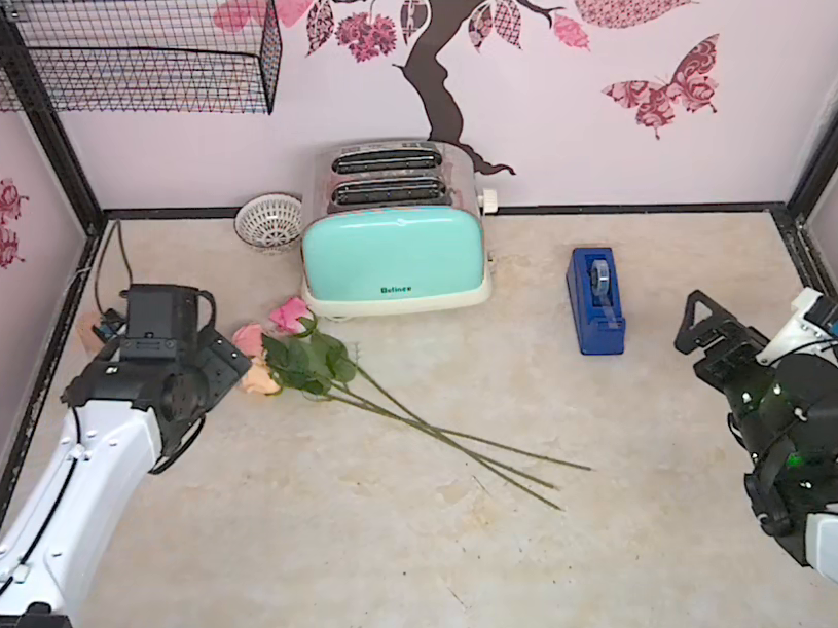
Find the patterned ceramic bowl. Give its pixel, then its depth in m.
(267, 220), 1.190 m
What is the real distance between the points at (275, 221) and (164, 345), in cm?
57.4
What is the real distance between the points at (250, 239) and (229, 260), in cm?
5.1
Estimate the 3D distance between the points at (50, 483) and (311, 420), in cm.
50.2
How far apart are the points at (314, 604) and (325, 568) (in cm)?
4.2
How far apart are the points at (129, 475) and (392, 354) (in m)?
0.54
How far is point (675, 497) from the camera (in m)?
0.92
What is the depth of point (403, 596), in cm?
85.2
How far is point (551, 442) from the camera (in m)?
0.97
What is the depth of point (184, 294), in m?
0.68
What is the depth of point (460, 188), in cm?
103.0
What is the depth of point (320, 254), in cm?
101.2
